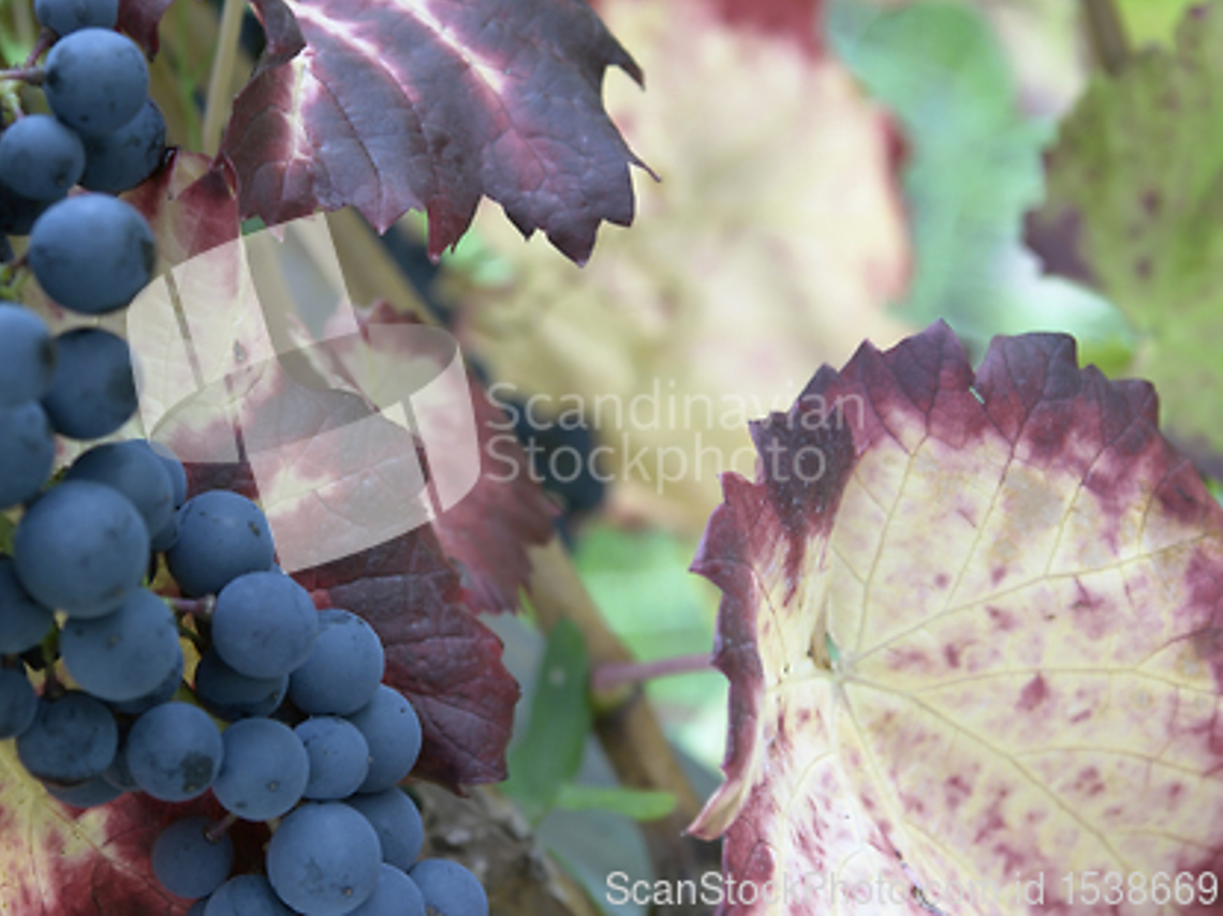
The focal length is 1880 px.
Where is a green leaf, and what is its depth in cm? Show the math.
Pixel: (552, 726)
Edges: (531, 820), (576, 628)
Span in the image = sqrt((576 - 531)^2 + (820 - 628)^2) = 197 px
Real span: about 3.0 cm
Depth = focal length * real span / span in the image = 1880 * 3.0 / 197 = 28.6 cm
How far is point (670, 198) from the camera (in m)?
0.425
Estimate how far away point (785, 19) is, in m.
0.422
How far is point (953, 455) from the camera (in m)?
0.233
